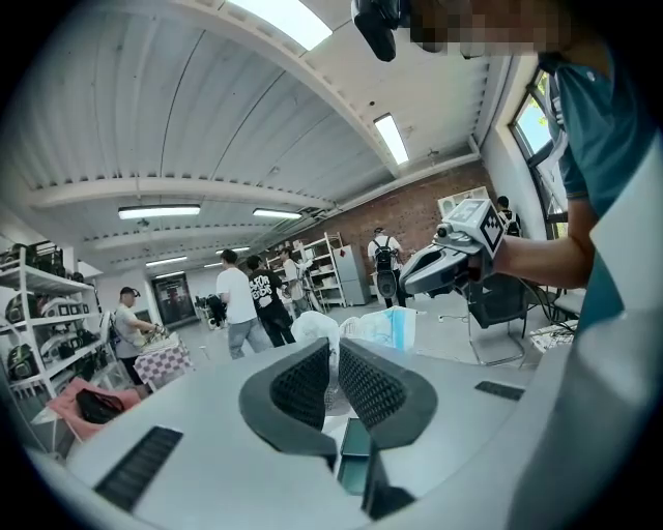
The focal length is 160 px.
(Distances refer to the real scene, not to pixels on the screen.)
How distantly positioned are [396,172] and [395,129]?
7.400ft

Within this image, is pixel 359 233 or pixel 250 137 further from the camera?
pixel 359 233

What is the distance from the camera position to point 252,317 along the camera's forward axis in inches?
79.22

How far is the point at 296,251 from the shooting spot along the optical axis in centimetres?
634.5

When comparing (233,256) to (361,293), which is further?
(361,293)

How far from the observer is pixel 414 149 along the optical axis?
325.7 cm

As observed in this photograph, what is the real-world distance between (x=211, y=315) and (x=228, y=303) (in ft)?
20.910

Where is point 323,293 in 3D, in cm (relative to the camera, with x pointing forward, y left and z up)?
(620.9, 37.7, -126.8)

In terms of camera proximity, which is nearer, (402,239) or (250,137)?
(250,137)

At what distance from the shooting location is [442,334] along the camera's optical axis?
2271 millimetres

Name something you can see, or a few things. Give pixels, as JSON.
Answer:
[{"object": "green box", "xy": [352, 457]}, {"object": "wrap", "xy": [365, 327]}]

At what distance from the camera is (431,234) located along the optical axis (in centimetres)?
430.8

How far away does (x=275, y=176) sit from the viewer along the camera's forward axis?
127.55 inches

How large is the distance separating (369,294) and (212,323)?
7.120 m

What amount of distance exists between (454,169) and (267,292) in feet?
19.101

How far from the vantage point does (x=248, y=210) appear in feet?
14.650

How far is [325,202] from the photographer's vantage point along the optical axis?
17.821ft

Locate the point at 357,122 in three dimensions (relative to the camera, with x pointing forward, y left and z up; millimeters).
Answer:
(1904, -377, 2130)
